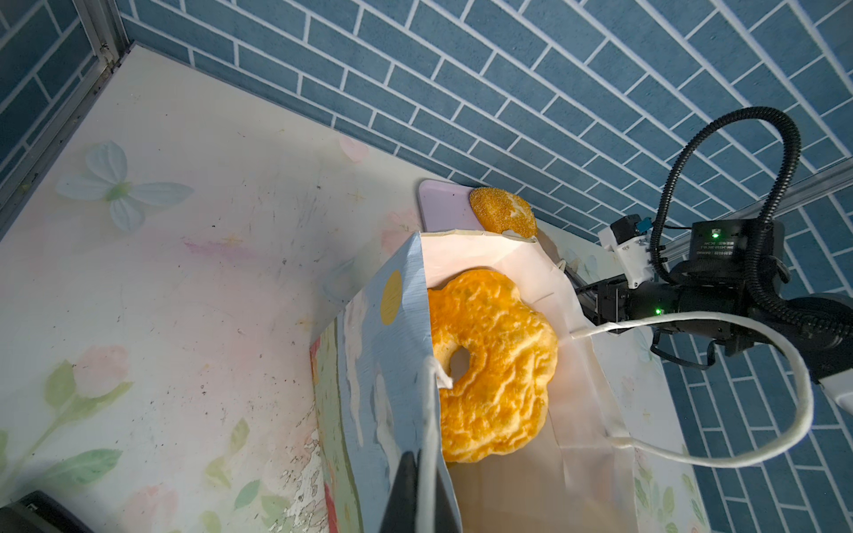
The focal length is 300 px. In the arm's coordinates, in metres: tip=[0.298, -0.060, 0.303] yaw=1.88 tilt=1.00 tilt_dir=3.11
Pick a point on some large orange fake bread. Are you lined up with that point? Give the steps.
Large orange fake bread: pixel (496, 402)
Spot straight below the gripper: (291, 452)
Offset right in the image ~ 0.087 m
Offset up in the image ~ 0.027 m
Image right, in the arm's axes = (cos(yaw), sin(yaw)) = (cos(1.88), sin(1.88)) = (-0.304, 0.953)
Image up, in the arm's axes = (-sin(yaw), cos(yaw)) = (-0.953, -0.304)
Move = offset right * image right + offset up * image up = 0.087 * (-0.304, 0.953) + 0.027 * (-0.953, -0.304) = (-0.052, 0.075) m
New position = tip + move = (0.298, -0.060) + (-0.052, 0.075) = (0.246, 0.015) m
Distance to move = sqrt((-0.052)**2 + 0.075**2) = 0.091 m
Lined up (within 0.02 m)? 0.091 >= 0.02, so no
